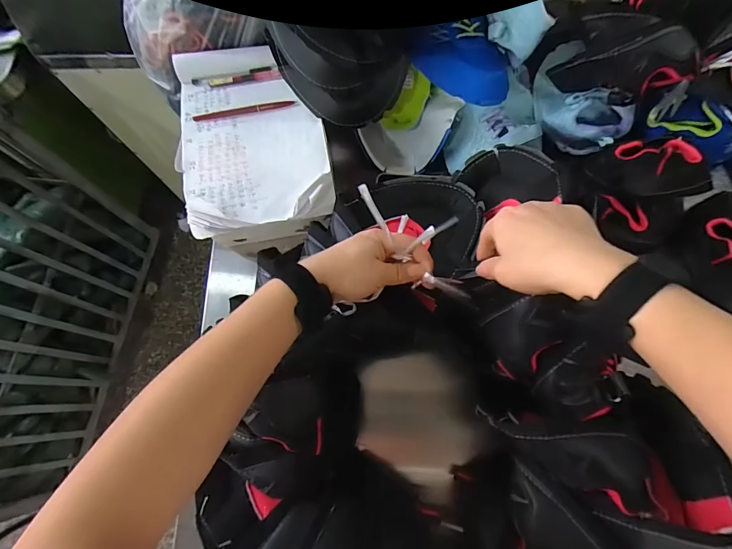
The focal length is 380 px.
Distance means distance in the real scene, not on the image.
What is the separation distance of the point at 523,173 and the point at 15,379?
3.646ft

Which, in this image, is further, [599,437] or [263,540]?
[263,540]

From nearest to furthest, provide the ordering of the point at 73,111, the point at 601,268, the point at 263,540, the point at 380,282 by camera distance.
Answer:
the point at 601,268
the point at 380,282
the point at 263,540
the point at 73,111

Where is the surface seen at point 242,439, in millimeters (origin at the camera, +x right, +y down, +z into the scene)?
(-122, 163, 374)

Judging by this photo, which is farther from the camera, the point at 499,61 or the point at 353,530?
the point at 499,61

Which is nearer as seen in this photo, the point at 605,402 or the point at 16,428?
the point at 605,402

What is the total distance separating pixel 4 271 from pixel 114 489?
82.9cm

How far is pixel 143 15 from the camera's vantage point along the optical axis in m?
0.546

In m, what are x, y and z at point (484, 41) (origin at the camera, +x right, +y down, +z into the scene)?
(0.165, -0.323, 0.526)

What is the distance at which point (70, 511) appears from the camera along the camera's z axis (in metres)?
0.199

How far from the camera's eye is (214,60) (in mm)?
546

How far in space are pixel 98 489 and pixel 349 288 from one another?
204 mm

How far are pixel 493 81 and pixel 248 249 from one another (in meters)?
0.427

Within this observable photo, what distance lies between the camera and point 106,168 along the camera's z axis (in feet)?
3.754

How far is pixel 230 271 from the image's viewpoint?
583 mm

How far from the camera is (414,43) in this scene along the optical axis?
1.618 feet

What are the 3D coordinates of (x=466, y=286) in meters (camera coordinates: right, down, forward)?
(0.104, 0.012, 0.390)

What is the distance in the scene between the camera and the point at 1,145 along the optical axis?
794mm

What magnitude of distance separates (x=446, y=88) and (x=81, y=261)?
95.2cm

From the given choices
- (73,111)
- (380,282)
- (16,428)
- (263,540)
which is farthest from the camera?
(73,111)

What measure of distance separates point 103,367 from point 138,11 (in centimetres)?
94.0

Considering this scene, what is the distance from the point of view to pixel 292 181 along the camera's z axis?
48.9 cm

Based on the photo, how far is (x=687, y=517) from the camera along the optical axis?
34.8 centimetres
